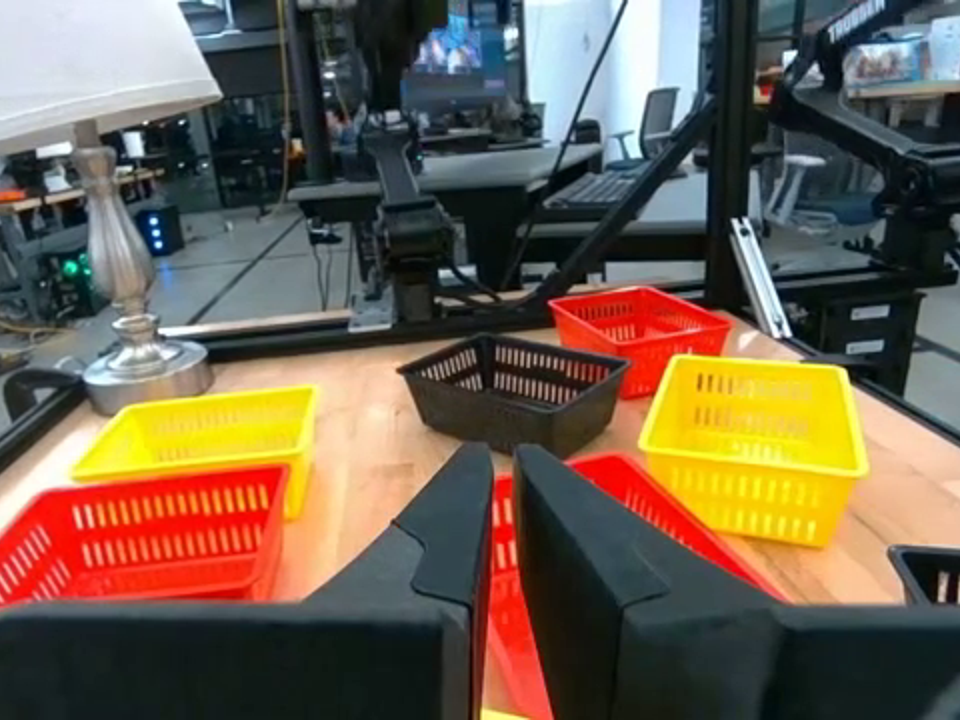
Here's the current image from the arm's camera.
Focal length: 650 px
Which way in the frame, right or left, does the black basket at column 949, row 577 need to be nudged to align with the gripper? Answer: left
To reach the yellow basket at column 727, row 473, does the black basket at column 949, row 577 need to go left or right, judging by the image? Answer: left
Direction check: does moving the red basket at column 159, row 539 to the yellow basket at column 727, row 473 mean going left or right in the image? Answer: right
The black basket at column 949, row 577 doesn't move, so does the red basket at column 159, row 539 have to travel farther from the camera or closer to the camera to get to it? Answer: closer
